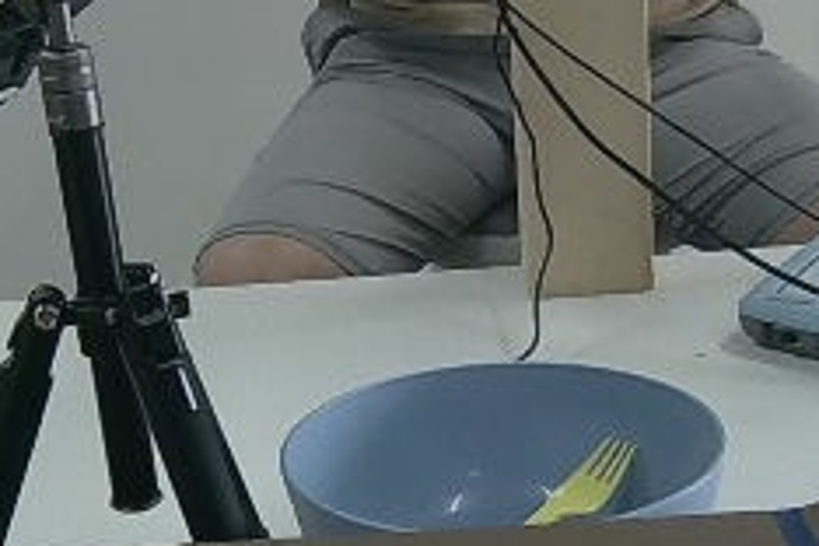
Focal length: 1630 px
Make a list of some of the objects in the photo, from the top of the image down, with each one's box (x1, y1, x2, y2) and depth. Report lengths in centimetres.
- blue plastic bowl: [280, 364, 728, 536]; 79.8 cm
- yellow fork: [525, 438, 637, 525]; 77.6 cm

